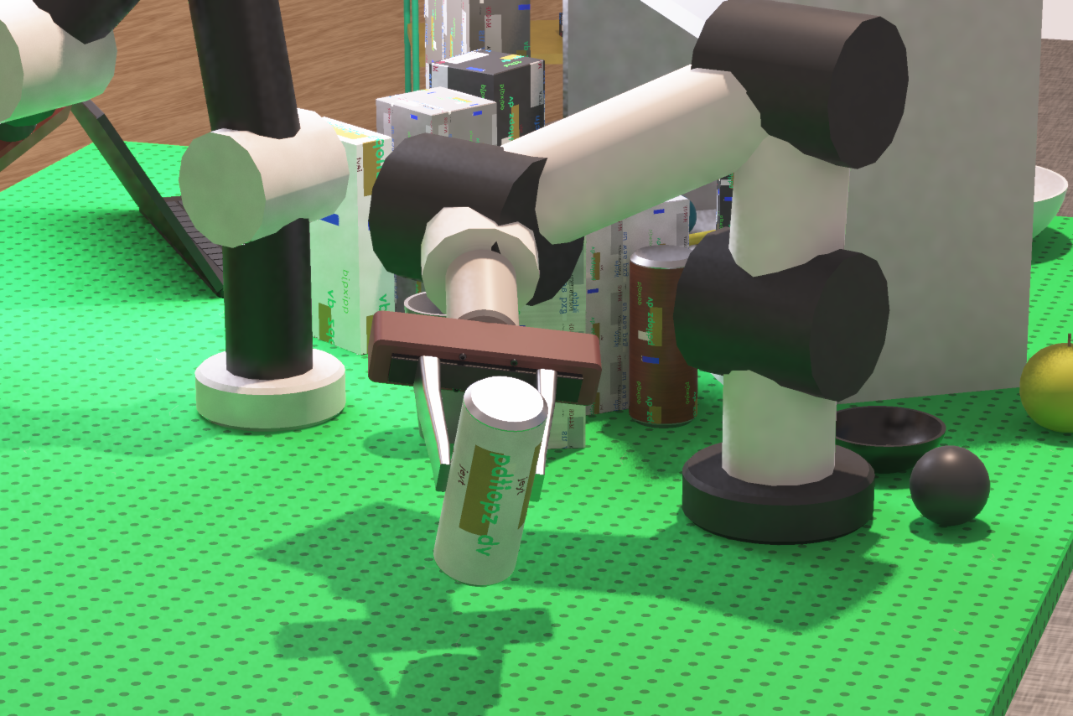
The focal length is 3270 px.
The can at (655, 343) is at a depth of 2.49 m.
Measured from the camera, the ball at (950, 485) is 2.28 m away.
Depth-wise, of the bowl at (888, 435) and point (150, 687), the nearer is point (150, 687).
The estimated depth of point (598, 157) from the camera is 2.24 m.
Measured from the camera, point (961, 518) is 2.29 m away.
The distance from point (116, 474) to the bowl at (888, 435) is 0.58 m.
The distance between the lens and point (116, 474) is 2.42 m.
